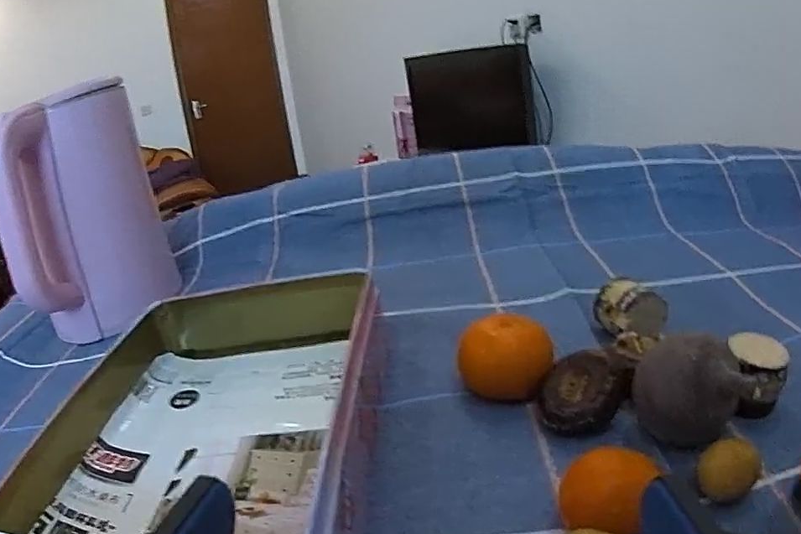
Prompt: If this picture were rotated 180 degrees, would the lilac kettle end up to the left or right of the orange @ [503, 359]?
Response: Right

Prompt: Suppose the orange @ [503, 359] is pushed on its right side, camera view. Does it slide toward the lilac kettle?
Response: Yes

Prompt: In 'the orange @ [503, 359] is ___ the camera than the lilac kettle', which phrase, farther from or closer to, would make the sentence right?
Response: Closer to

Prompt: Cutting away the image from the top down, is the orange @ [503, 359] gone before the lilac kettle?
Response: No

